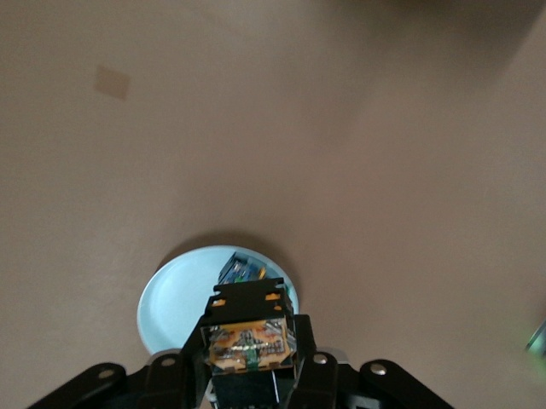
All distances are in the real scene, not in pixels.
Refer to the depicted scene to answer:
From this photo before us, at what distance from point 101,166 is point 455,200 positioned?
1.324ft

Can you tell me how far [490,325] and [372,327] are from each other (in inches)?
7.04

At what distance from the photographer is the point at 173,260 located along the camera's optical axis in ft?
1.167

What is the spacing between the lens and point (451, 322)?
456mm

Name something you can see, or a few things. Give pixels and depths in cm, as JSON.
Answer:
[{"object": "orange switch", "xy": [249, 339], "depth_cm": 14.0}, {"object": "light blue plate", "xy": [175, 298], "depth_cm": 39.1}]

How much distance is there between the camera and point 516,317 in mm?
467

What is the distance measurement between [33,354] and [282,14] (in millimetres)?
475

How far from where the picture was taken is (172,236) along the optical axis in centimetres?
36.9

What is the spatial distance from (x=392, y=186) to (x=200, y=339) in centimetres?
30.7

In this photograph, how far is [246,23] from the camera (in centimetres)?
31.4

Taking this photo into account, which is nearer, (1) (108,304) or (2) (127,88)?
(2) (127,88)

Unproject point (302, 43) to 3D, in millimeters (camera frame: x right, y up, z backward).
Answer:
(26, 163, -325)

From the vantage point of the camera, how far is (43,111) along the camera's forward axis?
1.035 ft

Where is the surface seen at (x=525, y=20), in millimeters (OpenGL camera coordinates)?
(261, 196, -344)

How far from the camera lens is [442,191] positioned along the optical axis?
0.392 m

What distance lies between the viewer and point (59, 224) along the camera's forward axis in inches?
13.78

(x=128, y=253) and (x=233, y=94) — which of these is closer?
(x=233, y=94)

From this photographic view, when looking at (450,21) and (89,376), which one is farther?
(450,21)
